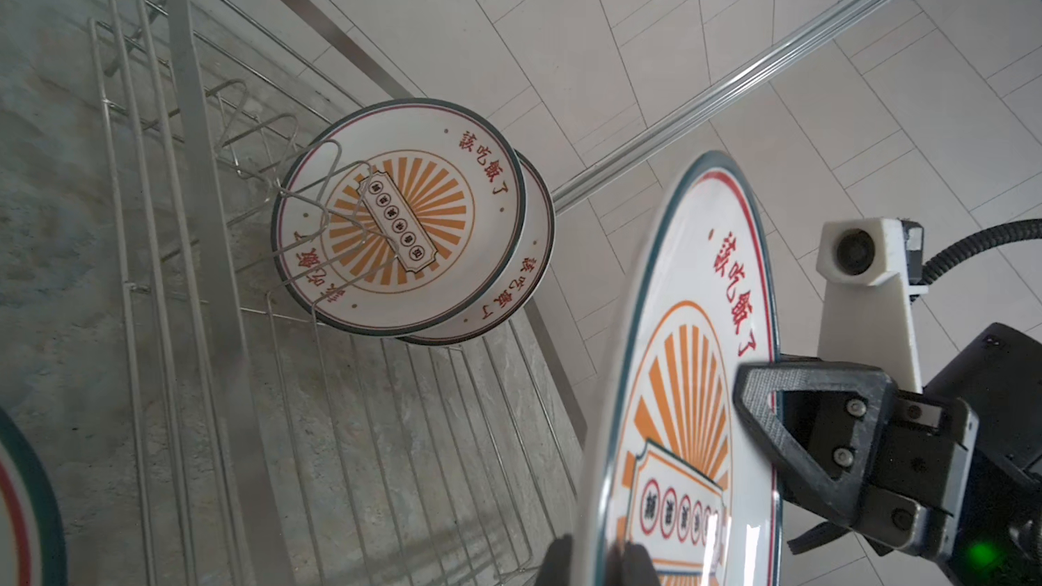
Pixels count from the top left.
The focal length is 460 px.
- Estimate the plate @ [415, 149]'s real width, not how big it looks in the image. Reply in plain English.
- That'd be about 178 mm.
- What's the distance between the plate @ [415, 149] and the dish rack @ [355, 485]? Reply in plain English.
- Roughly 232 mm.
